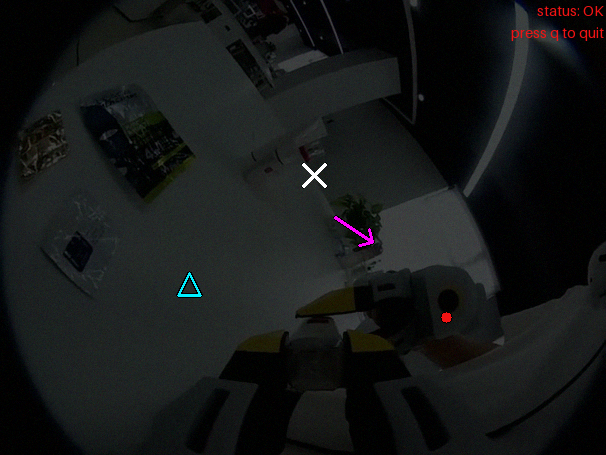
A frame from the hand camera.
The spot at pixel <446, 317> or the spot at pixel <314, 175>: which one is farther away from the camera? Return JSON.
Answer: {"result": "spot at pixel <314, 175>"}
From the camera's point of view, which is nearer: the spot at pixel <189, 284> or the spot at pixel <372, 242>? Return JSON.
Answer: {"result": "spot at pixel <189, 284>"}
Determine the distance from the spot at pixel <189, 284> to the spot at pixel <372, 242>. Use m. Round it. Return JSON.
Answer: {"result_m": 1.21}
